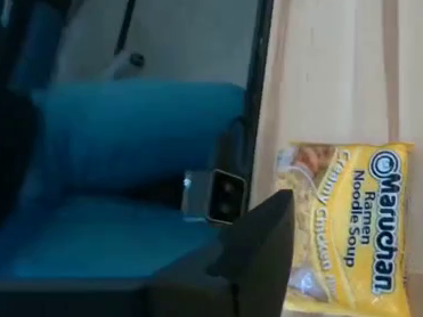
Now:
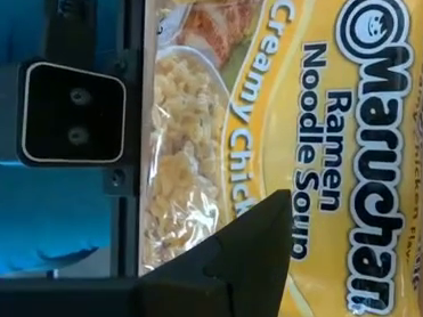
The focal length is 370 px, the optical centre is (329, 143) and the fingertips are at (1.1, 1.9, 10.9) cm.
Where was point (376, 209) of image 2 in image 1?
[386, 243]
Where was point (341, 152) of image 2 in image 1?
[370, 218]
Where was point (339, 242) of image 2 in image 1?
[369, 258]
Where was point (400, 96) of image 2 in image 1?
[397, 194]
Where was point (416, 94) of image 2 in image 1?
[403, 194]
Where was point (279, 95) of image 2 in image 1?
[342, 192]
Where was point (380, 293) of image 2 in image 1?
[387, 282]
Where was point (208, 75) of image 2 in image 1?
[306, 181]
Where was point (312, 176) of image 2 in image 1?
[357, 229]
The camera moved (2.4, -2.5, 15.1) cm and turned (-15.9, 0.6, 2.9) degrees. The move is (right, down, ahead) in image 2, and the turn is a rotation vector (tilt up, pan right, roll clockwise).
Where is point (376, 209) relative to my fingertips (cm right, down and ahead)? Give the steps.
Same point in image 1: (386, 243)
Lens distortion: small
Without the rotation = (386, 243) rotated by (15.9, -0.6, -2.9) degrees = (382, 135)
Shift in y = 135 − 209 = -74 px
Pixels from centre = 135 − 143 = -8 px
Depth = (focal length × move down − pixels from centre × move ahead) ÷ shift = (370 × (-2.5) − (-8) × 15.1) ÷ (-74) = (-925 − (-120.8)) ÷ (-74) = -804.2 ÷ (-74) = 10.9 cm
Right of the camera = (x − centre x) × depth ÷ focal length = (376 − 329) × 10.9 ÷ 370 = 1.4 cm
Down from the camera = (y − centre y) × depth ÷ focal length = (209 − 143) × 10.9 ÷ 370 = 1.9 cm
Offset = (right, down, depth) − fingertips = (1.4, 1.9, 10.9) − (1.1, 1.9, 10.9) = (0.3, 0.0, 0.0) cm
Would the fingertips close on that exact spot? yes
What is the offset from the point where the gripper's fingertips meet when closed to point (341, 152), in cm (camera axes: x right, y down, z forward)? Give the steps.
Same point in image 1: (370, 218)
Lens distortion: small
Without the rotation = (370, 218) rotated by (15.9, -0.6, -2.9) degrees = (367, 112)
Shift in y = 112 − 152 = -40 px
Pixels from centre = 112 − 143 = -31 px
Depth = (focal length × move down − pixels from centre × move ahead) ÷ shift = (370 × (-2.5) − (-31) × 15.1) ÷ (-40) = (-925 − (-468.1)) ÷ (-40) = -456.9 ÷ (-40) = 11.4 cm
Right of the camera = (x − centre x) × depth ÷ focal length = (341 − 329) × 11.4 ÷ 370 = 0.4 cm
Down from the camera = (y − centre y) × depth ÷ focal length = (152 − 143) × 11.4 ÷ 370 = 0.3 cm
Offset = (right, down, depth) − fingertips = (0.4, 0.3, 11.4) − (1.1, 1.9, 10.9) = (-0.7, -1.6, 0.5) cm
Would the fingertips close on that exact spot? maybe
